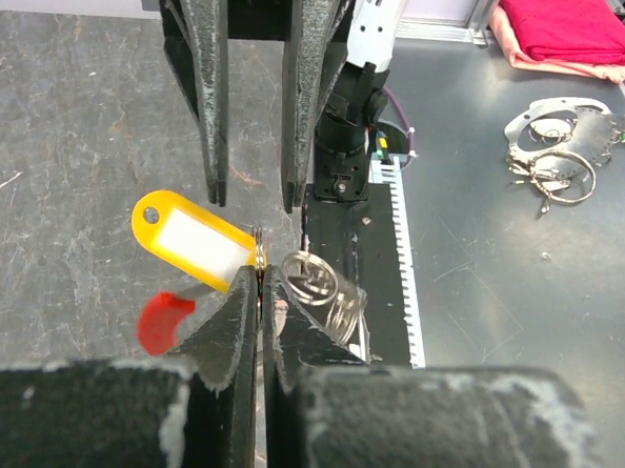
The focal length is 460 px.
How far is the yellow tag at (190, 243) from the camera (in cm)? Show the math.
Physical size ≈ 2.1 cm
Edge pixels: (177, 267), (208, 211)
Apparent size = sqrt((208 - 177)^2 + (267 - 211)^2) = 64 px
Depth = focal length * physical size / apparent size = 460 * 2.1 / 64 = 15.1 cm
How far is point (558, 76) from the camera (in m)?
0.737
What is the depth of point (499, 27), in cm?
76.2
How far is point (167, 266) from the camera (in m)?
0.526
